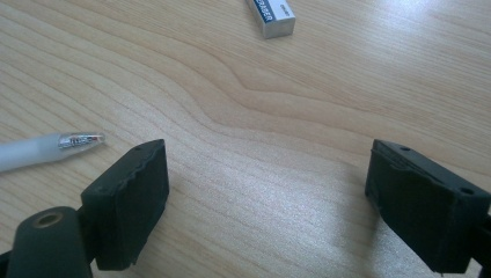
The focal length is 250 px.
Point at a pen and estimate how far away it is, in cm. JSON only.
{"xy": [48, 147], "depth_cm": 10.4}
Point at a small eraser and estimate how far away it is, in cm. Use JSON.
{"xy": [281, 26], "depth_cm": 14.0}
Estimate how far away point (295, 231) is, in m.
0.096
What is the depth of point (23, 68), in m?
0.136
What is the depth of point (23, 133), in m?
0.116
